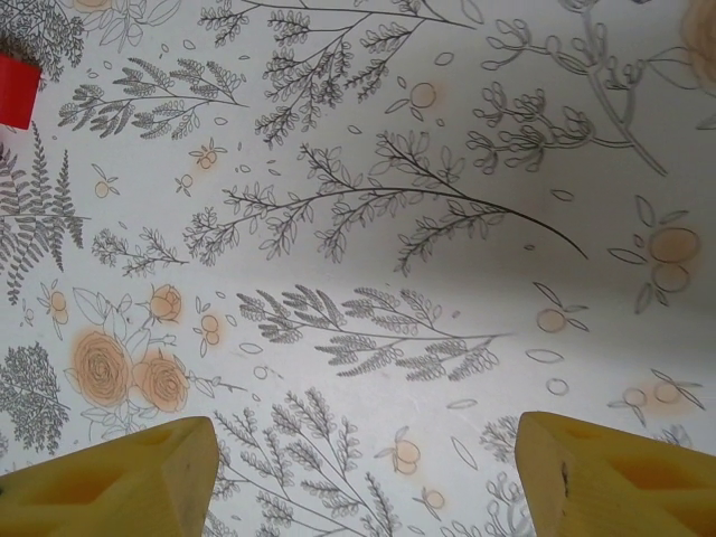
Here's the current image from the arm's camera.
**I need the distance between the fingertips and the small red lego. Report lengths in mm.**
Roughly 249mm.

